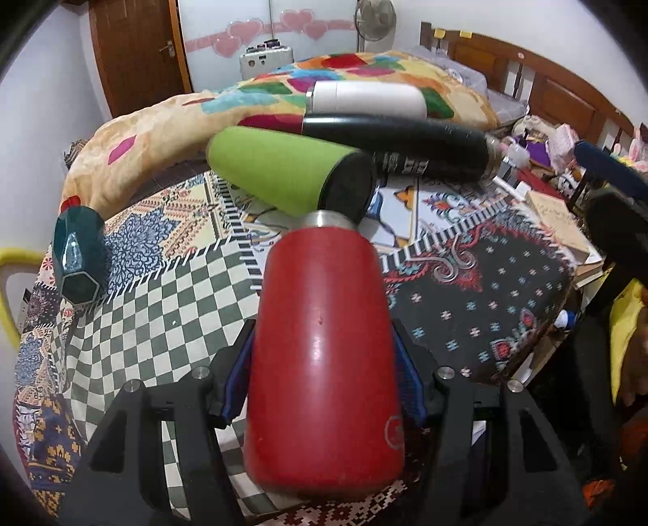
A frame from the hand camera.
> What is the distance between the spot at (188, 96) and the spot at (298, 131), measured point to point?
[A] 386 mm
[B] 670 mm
B
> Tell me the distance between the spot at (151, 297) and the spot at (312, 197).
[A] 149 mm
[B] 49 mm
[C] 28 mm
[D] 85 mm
A
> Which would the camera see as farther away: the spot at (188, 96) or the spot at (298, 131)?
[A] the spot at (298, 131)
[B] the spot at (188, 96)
B
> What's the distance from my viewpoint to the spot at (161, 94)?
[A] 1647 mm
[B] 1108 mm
A
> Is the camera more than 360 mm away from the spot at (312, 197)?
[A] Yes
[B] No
B
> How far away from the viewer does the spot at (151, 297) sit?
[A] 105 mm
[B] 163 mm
B
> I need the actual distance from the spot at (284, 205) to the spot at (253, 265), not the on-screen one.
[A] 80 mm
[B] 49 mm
B
